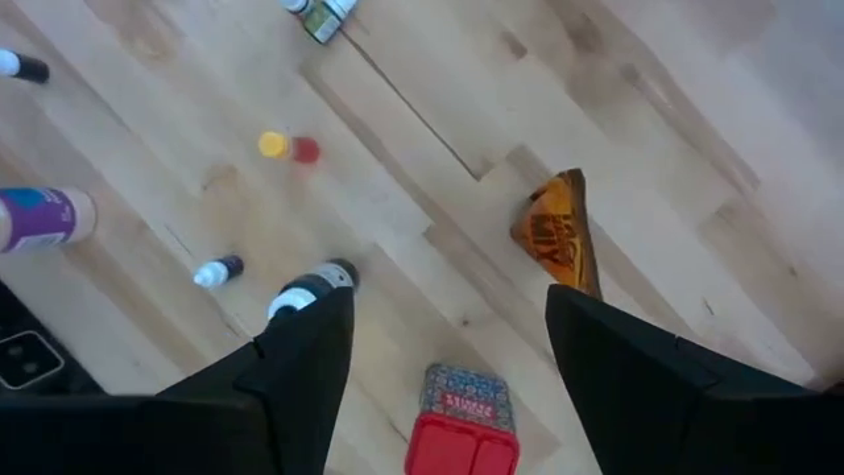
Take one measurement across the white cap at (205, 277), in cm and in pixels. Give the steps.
True size ≈ 2.3 cm
Edge pixels: (195, 283), (225, 267)
Size in pixels = √((225 − 195)² + (283 − 267)²) = 34 px
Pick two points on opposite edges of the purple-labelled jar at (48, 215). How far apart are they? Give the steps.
True size ≈ 4.4 cm
Edge pixels: (48, 188), (48, 246)
Size in pixels = 246 − 188 = 58 px
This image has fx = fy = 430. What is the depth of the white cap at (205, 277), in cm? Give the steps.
Depth = focal length × true size / size in pixels = 430 × 2.3 / 34 = 29.1 cm
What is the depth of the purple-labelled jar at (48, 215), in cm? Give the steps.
Depth = focal length × true size / size in pixels = 430 × 4.4 / 58 = 32.6 cm
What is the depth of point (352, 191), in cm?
32.8
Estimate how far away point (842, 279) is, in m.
0.292
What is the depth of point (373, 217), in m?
0.328
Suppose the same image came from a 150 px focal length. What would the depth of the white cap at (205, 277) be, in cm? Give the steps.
Depth = focal length × true size / size in pixels = 150 × 2.3 / 34 = 10.1 cm
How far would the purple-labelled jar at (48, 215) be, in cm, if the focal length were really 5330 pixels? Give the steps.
Depth = focal length × true size / size in pixels = 5330 × 4.4 / 58 = 404.3 cm
